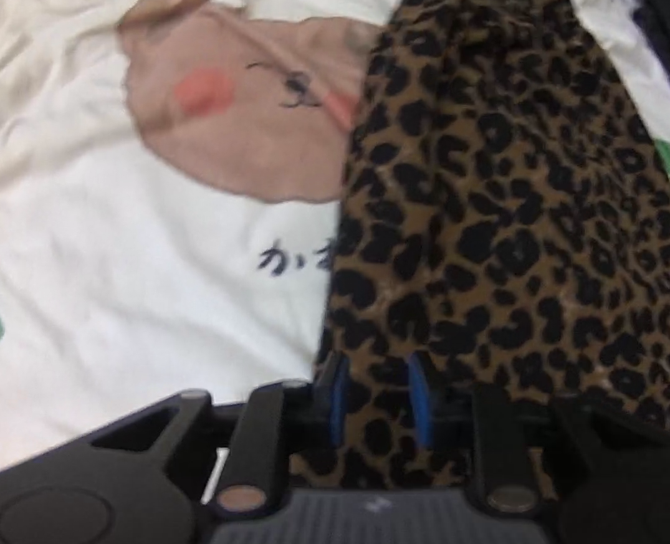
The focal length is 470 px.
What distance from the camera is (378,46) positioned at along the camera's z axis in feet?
0.860

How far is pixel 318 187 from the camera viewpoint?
25.0cm

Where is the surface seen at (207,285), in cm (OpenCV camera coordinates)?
(-6.3, 0.7, 22.0)

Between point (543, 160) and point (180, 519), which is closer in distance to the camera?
point (180, 519)

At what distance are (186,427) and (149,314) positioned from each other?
0.139 meters

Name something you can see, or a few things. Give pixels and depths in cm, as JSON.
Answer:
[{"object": "leopard-print skirt", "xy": [507, 214], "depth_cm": 25.8}, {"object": "cream duvet", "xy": [70, 200], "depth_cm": 21.3}]

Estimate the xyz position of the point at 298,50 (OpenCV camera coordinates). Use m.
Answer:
(-0.025, -0.139, 0.266)

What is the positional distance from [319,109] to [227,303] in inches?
4.95

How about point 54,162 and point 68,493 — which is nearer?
point 68,493

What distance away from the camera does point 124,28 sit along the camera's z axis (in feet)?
0.811

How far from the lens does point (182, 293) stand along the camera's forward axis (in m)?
0.216

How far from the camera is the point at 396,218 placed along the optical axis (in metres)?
0.221

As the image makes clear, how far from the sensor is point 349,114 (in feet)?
0.856

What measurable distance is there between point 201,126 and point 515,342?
212 millimetres

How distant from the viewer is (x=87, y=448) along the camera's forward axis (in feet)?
0.232

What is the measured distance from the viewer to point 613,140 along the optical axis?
0.938 ft

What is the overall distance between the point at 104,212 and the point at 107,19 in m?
0.137

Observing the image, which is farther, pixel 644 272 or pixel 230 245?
pixel 644 272
